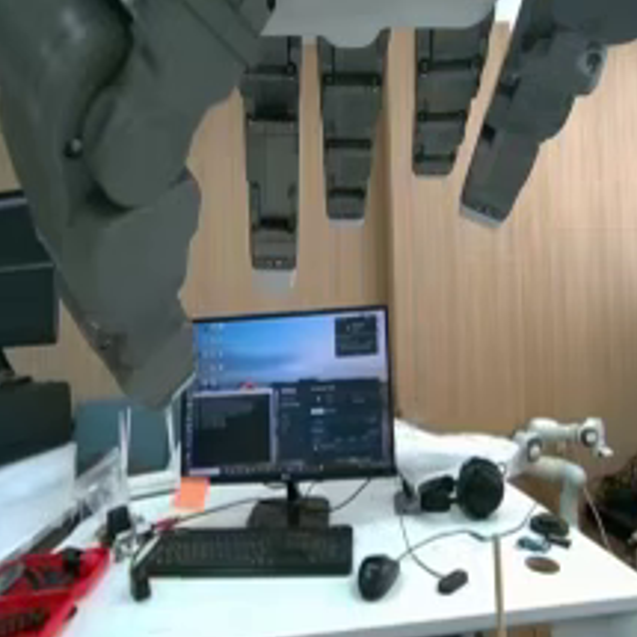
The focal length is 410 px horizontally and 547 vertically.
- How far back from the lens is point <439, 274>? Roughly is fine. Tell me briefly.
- It's roughly 270 centimeters from the lens.
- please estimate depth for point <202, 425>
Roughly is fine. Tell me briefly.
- 105 centimeters or so.
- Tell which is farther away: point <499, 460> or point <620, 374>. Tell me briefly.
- Looks like point <620, 374>.
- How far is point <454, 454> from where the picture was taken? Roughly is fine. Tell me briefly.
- Close to 106 centimeters.
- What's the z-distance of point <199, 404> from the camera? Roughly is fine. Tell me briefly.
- It's roughly 106 centimeters from the lens.
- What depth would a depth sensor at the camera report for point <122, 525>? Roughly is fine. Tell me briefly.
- 97 centimeters from the camera.
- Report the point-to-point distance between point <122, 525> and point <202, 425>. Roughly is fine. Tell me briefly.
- My estimate is 25 centimeters.
